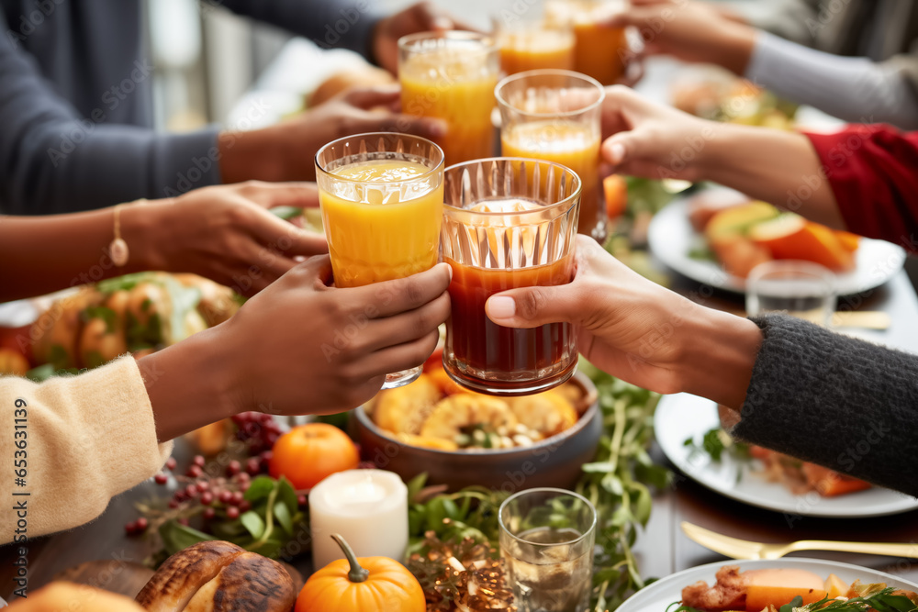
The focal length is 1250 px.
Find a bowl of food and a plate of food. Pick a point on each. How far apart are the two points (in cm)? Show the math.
Bowl of food: pixel (481, 433), depth ≈ 90.3 cm
Plate of food: pixel (757, 239), depth ≈ 120.3 cm
Gap across the image ≈ 31.3 cm
Depth gap = 120.3 - 90.3 = 30.0 cm
Distance = √(gap across the image² + depth gap²) = √(31.3² + 30.0²) = 43.4 cm
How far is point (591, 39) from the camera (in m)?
1.250
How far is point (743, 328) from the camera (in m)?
0.802
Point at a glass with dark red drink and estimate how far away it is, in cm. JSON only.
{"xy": [505, 257], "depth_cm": 75.3}
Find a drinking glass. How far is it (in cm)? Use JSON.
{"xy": [380, 211], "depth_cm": 74.0}
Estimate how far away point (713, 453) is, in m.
0.925
